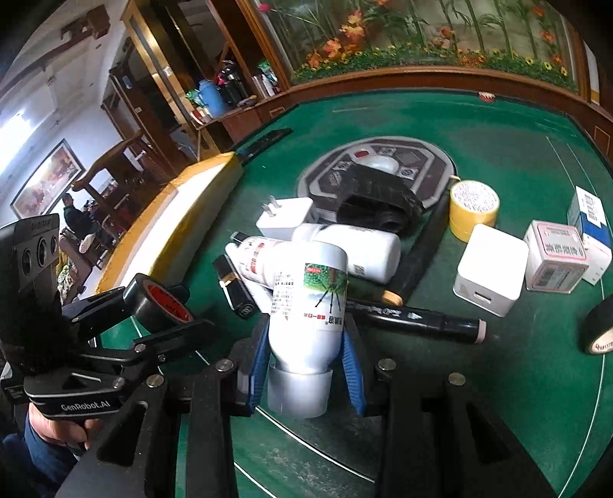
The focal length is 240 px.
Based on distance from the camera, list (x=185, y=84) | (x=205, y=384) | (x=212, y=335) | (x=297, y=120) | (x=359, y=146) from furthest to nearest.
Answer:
(x=185, y=84)
(x=297, y=120)
(x=359, y=146)
(x=212, y=335)
(x=205, y=384)

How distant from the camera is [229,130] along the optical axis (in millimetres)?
1602

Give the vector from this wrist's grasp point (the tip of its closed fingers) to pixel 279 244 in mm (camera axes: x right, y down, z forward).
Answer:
(-18, -45, 27)

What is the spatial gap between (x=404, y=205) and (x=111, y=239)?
418.6 centimetres

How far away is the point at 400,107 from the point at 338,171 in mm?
263

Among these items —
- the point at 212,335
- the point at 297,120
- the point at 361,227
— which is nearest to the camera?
the point at 212,335

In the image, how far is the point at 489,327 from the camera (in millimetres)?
110

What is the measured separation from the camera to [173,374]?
0.562 feet

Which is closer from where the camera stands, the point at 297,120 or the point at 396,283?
the point at 396,283

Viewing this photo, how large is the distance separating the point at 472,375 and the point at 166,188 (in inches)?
21.72

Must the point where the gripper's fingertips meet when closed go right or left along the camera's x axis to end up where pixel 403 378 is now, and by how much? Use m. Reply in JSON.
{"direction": "right", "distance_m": 0.032}

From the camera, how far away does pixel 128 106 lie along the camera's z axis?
88.44 inches

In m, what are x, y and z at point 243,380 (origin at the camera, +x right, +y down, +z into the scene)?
(-0.021, 0.042, 0.071)

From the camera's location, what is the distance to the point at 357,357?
81mm

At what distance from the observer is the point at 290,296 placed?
0.334ft

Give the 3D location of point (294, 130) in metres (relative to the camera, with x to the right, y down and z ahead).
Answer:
(-0.025, -0.288, 0.476)

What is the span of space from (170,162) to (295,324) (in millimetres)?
3841

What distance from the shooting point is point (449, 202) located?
0.17 m

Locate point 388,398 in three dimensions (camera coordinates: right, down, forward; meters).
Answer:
(0.026, 0.044, 0.060)

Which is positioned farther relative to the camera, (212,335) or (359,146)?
(359,146)

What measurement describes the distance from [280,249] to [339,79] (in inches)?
52.17

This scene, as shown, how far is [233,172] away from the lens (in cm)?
36.5

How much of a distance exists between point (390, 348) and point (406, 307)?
0.090 feet

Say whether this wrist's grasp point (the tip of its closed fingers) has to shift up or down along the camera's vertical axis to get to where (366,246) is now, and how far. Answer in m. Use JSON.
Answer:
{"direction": "up", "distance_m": 0.044}

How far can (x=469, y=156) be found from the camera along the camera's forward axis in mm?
216

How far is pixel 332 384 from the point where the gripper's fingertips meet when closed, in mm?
44
